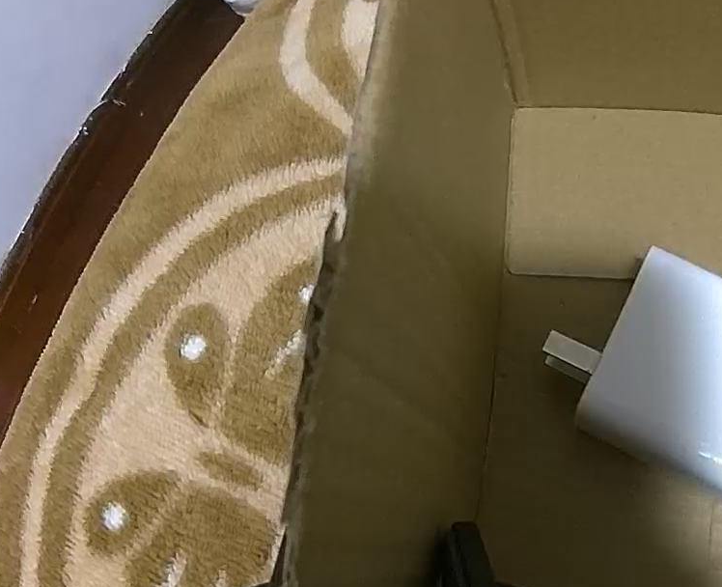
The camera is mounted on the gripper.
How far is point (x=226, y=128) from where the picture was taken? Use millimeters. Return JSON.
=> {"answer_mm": 288}
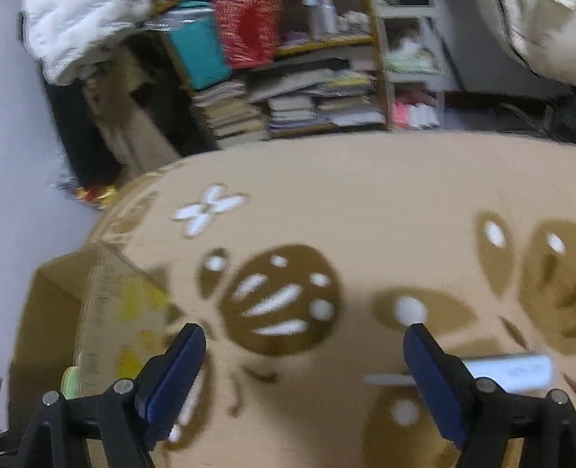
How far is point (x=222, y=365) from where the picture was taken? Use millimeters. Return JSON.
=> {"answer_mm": 230}
